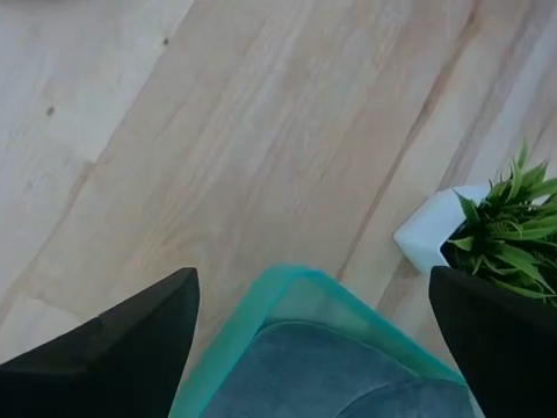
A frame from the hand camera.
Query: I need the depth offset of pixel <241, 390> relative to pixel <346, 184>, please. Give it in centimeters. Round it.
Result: roughly -6 cm
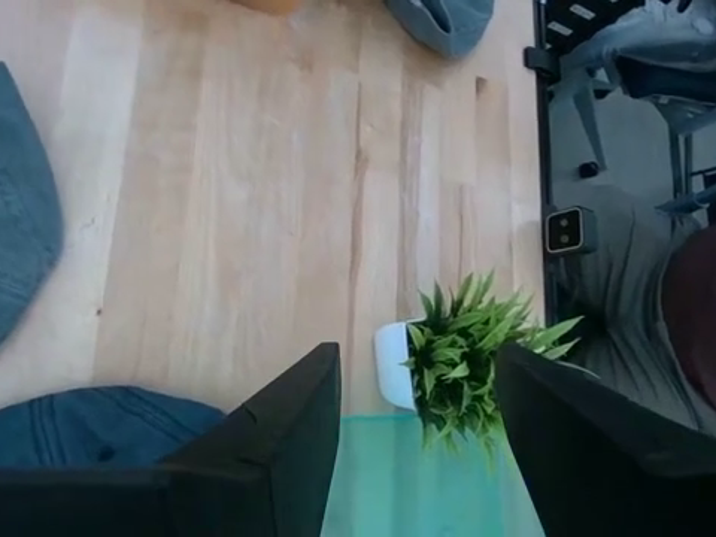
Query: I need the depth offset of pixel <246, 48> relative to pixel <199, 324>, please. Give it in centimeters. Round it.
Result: roughly 6 cm
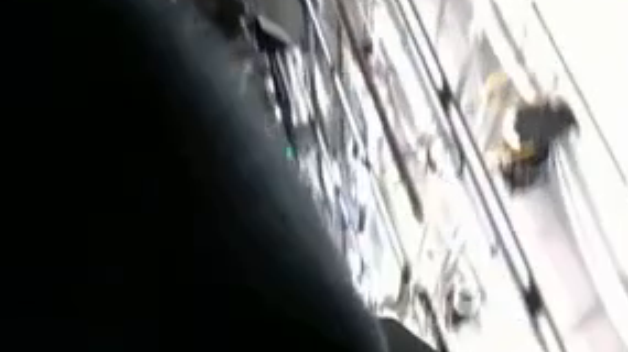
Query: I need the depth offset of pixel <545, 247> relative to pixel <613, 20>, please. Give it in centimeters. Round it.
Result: roughly 61 cm
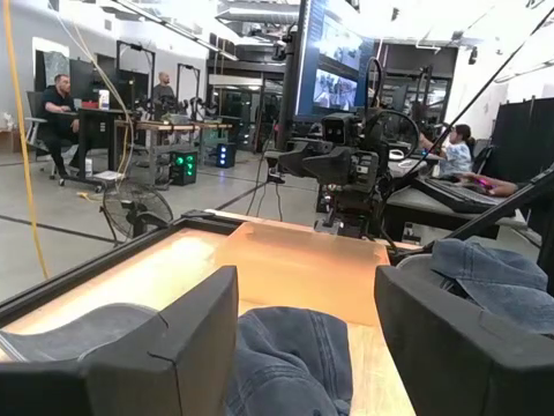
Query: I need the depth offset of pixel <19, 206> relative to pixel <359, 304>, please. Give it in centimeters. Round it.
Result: roughly 294 cm
